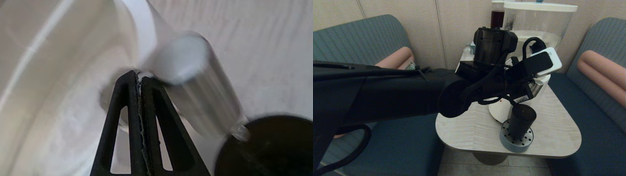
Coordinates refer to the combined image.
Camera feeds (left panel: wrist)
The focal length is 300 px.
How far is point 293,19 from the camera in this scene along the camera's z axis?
41.6 cm

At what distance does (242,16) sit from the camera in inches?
18.11

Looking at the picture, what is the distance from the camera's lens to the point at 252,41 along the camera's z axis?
1.414ft

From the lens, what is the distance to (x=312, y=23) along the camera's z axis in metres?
0.400

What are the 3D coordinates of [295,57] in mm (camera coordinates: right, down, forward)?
(162, -36, 389)

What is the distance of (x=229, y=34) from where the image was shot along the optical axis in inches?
17.94

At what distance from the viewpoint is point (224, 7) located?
48.7 cm

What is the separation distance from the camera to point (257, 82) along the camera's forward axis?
1.306 feet

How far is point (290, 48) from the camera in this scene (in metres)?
0.399

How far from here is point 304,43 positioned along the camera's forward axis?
393mm
